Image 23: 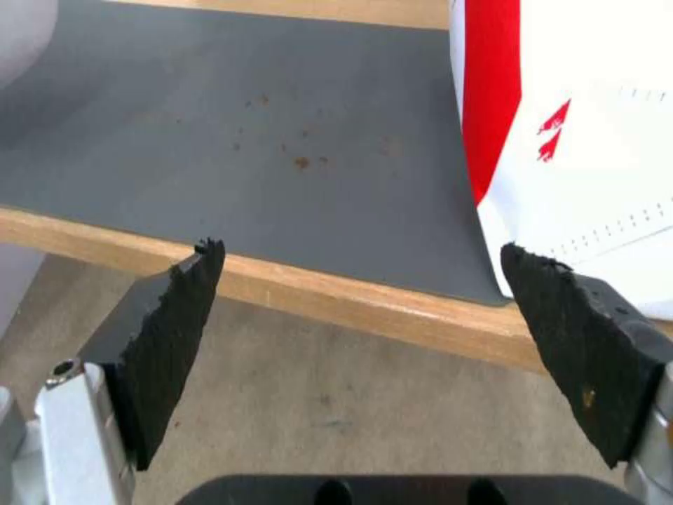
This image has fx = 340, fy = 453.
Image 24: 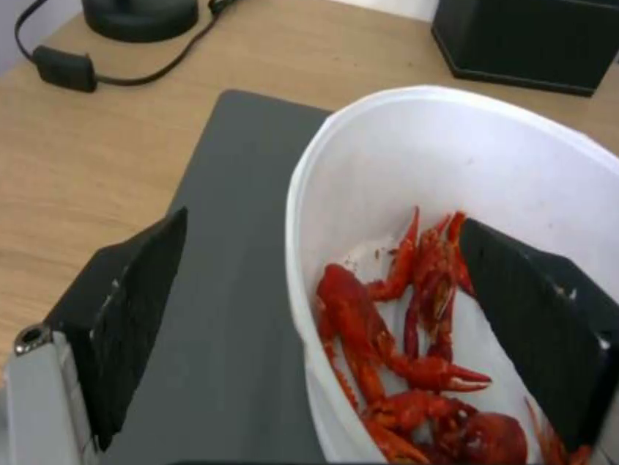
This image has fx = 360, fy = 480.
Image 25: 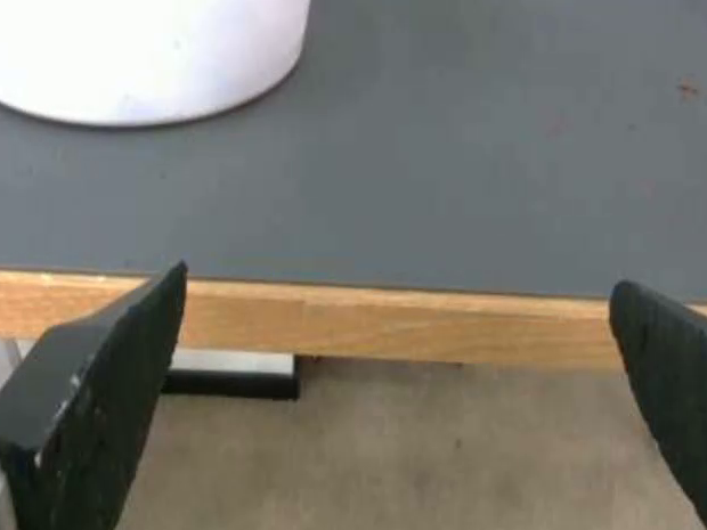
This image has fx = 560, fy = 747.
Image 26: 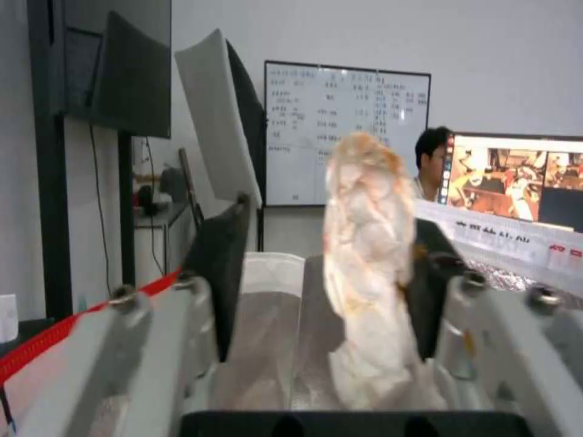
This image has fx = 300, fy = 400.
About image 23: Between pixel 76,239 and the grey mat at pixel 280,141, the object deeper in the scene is the grey mat at pixel 280,141.
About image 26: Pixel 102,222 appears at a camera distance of 45.5 inches.
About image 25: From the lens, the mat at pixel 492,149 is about 11.4 inches away.
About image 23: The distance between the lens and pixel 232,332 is 42.5 inches.
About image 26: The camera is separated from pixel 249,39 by 105.3 inches.
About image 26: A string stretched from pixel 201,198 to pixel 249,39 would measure 47.0 inches.
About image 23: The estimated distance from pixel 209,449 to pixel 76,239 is 29.4 inches.
